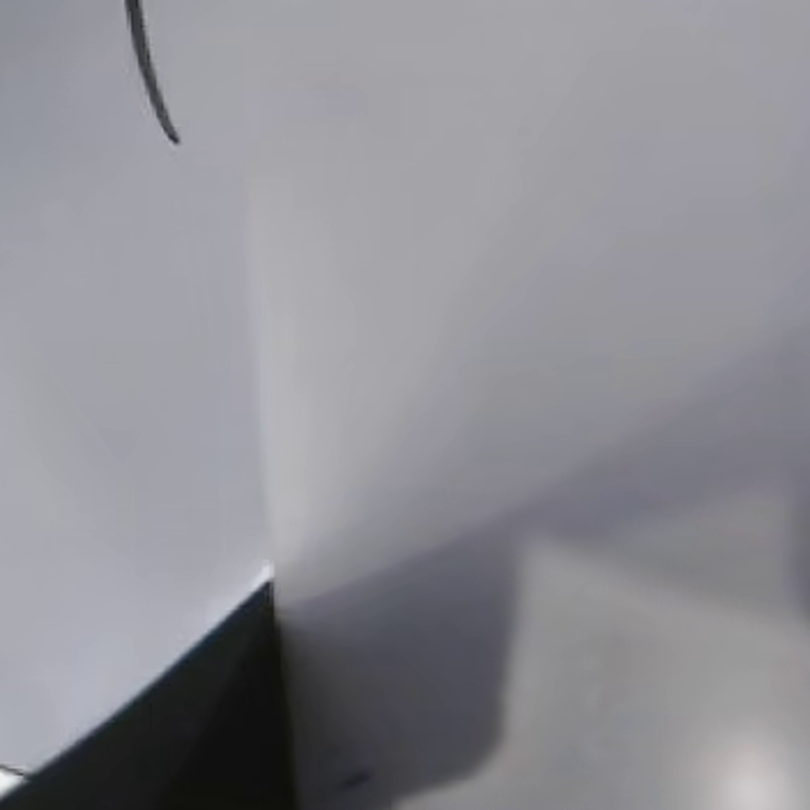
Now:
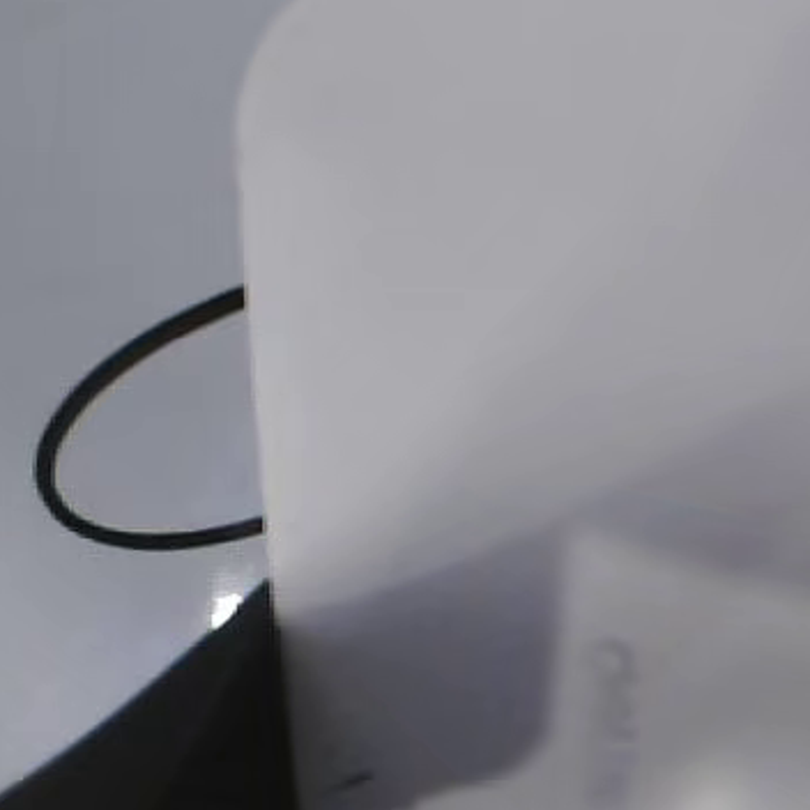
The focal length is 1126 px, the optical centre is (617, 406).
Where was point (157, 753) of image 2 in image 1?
on the gripper
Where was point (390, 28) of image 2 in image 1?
out of view
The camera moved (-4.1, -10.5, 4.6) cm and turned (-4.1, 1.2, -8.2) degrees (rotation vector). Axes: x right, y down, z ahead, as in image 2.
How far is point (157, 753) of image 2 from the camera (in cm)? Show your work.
In image 1: it moves with the camera, so can't triangulate
Depth by eye ≈ 8.3 cm
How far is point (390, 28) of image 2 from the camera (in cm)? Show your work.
In image 1: out of view, so can't triangulate
Depth by eye ≈ 8.5 cm
